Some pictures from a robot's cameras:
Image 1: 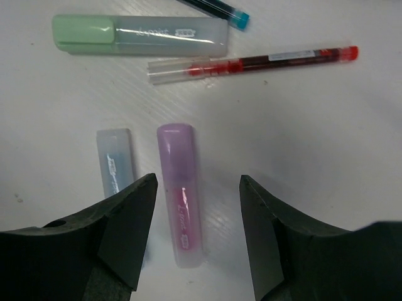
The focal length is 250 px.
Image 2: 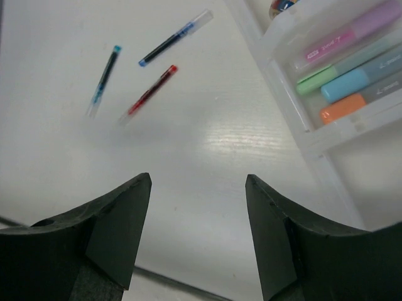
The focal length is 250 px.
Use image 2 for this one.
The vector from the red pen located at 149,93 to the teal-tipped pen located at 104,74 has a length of 11 cm.
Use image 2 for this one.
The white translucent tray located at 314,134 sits 25 cm from the camera.
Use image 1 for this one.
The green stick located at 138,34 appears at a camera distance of 16 cm.
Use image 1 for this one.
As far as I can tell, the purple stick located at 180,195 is 19 cm from the camera.
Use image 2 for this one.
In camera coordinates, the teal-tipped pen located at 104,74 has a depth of 45 cm.
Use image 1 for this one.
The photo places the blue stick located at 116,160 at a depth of 19 cm.
